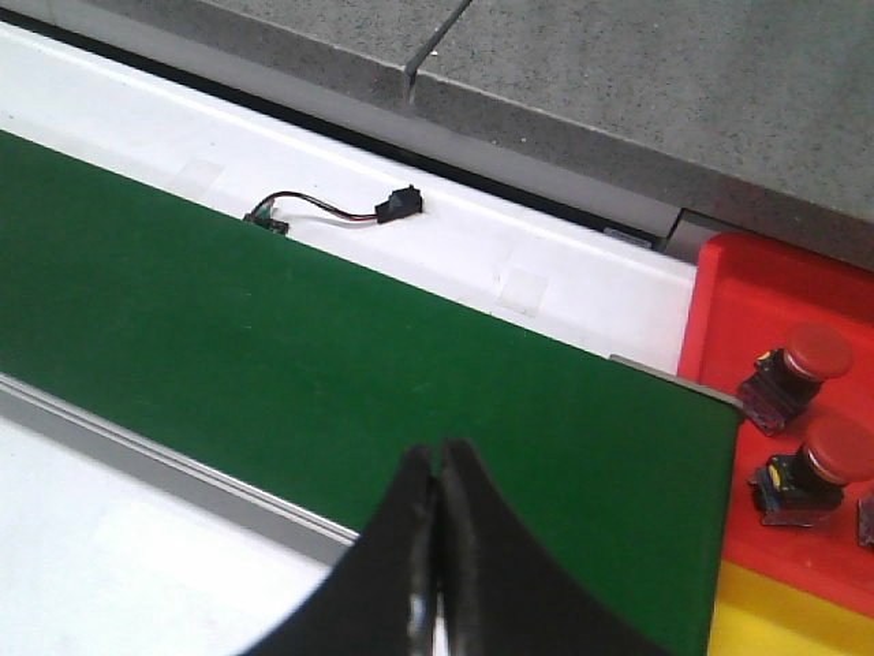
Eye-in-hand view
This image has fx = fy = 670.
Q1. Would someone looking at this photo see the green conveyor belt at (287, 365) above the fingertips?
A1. yes

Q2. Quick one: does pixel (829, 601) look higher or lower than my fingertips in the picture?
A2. lower

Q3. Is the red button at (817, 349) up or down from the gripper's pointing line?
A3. down

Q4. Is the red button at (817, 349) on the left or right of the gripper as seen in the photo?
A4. right

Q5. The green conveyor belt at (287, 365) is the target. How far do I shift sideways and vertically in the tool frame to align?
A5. 8.4 cm to the left; 8.4 cm down

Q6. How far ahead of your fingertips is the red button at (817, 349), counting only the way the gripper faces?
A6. 26.5 cm

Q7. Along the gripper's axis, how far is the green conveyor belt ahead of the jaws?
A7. 23.4 cm

